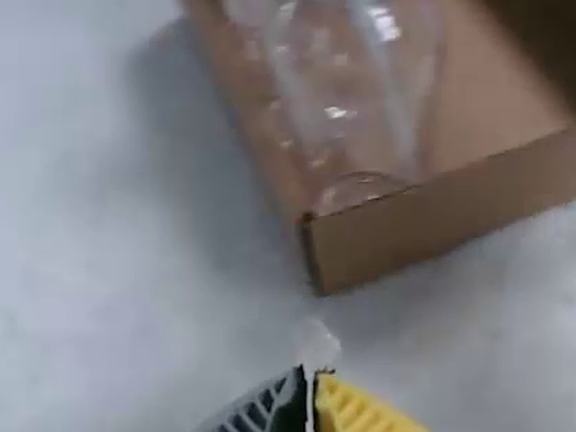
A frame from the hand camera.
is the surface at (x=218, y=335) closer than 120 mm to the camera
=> nope
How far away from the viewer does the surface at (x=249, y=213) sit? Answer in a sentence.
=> Seen from the camera, the surface at (x=249, y=213) lies at a depth of 258 mm.
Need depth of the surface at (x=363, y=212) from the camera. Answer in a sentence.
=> In this image, the depth of the surface at (x=363, y=212) is roughly 202 mm.
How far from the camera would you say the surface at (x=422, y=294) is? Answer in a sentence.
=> Looking through the camera, the surface at (x=422, y=294) is about 218 mm away.
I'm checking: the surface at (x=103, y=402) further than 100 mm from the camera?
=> yep
